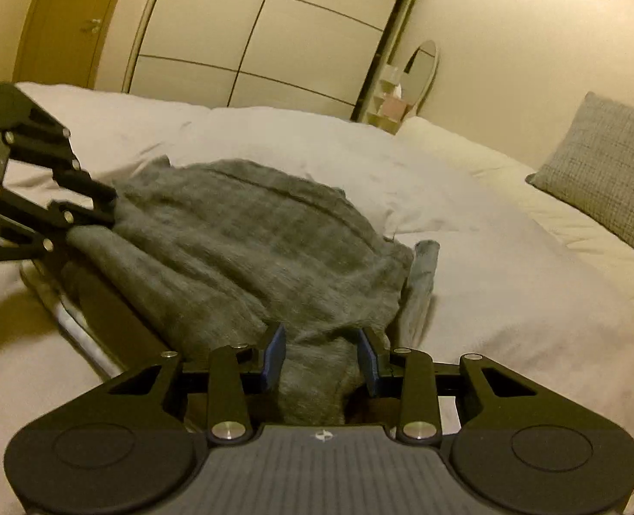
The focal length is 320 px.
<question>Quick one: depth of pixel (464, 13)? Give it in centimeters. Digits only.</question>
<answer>128.5</answer>
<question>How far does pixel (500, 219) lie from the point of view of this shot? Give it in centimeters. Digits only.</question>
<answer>56.9</answer>
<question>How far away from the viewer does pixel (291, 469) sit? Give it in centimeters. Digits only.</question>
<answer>4.5</answer>
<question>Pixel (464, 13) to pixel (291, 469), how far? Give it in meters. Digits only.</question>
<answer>2.098</answer>
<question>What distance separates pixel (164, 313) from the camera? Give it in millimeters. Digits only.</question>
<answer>141</answer>
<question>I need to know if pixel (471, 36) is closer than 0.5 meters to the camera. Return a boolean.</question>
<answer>false</answer>
